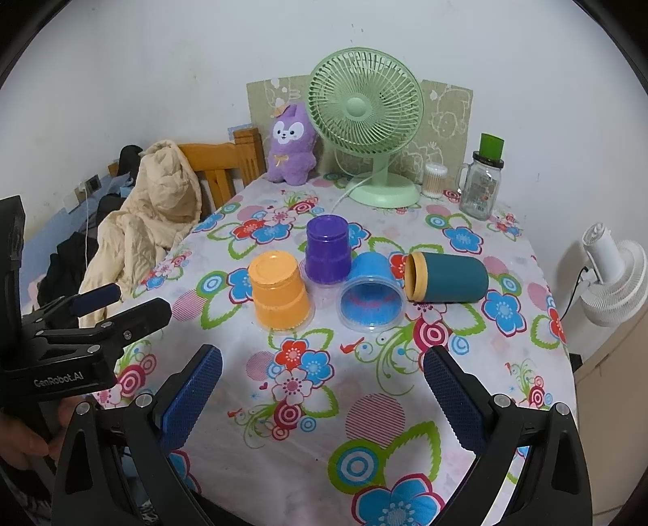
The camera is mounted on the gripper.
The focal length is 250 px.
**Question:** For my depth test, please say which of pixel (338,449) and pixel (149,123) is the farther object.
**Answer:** Pixel (149,123)

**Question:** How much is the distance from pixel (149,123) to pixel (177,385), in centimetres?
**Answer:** ~109 cm

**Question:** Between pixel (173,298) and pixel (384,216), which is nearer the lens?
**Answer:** Pixel (173,298)

